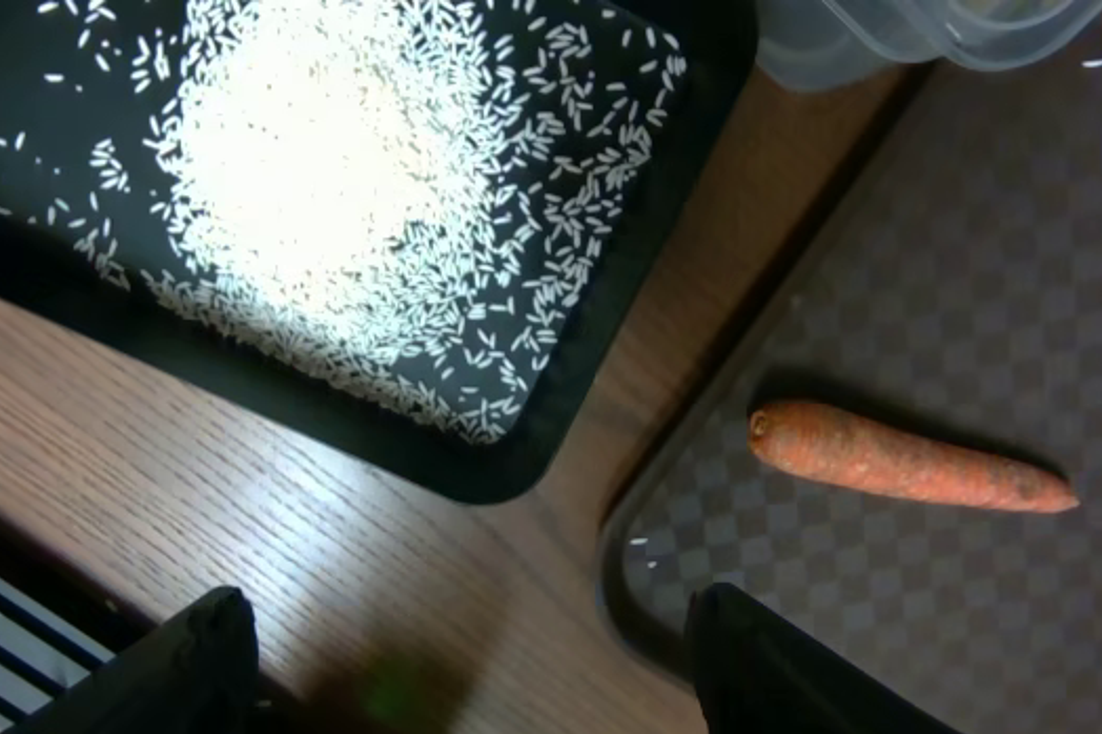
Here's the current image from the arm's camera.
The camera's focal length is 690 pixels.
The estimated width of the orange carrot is 0.021 m.
